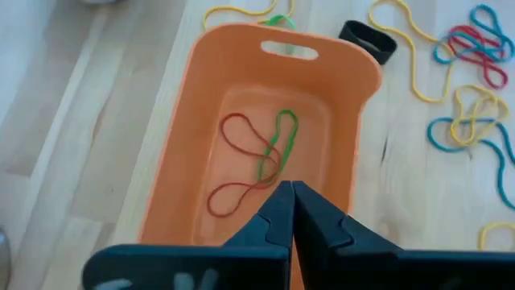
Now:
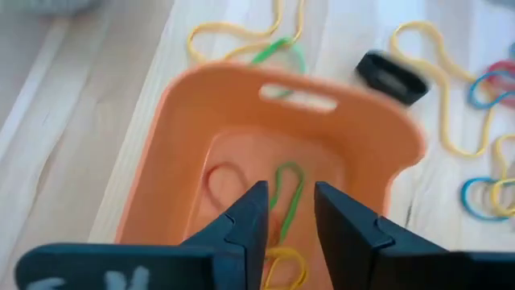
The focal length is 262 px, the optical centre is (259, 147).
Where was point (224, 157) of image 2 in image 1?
[234, 108]
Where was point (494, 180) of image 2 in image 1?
[453, 119]
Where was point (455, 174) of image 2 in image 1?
[423, 116]
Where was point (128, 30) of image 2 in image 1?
[154, 15]
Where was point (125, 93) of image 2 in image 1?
[154, 64]
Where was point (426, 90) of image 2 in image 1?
[396, 46]
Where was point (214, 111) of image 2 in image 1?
[226, 70]
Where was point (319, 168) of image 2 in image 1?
[310, 114]
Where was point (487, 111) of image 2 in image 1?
[448, 66]
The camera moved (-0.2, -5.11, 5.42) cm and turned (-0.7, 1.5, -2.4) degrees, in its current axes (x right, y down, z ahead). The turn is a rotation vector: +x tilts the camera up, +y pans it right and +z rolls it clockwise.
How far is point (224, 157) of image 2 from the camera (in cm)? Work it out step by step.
Same point in image 1: (234, 108)
Lens distortion: small
Without the rotation = (234, 108) rotated by (0.7, -1.5, 2.4) degrees = (229, 103)
Disparity in y = 103 - 157 = -54 px
Pixels from centre = 103 - 147 = -44 px
Depth = (focal length * move down - pixels from centre * move ahead) / disparity = (262 * (-5.11) - (-44) * 5.42) / (-54) = (-1338.82 - (-238.48)) / (-54) = -1100.34 / (-54) = 20.4 cm
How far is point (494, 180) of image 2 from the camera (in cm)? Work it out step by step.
Same point in image 1: (453, 119)
Lens distortion: small
Without the rotation = (453, 119) rotated by (0.7, -1.5, 2.4) degrees = (444, 124)
Disparity in y = 124 - 180 = -56 px
Pixels from centre = 124 - 147 = -23 px
Depth = (focal length * move down - pixels from centre * move ahead) / disparity = (262 * (-5.11) - (-23) * 5.42) / (-56) = (-1338.82 - (-124.66)) / (-56) = -1214.16 / (-56) = 21.7 cm
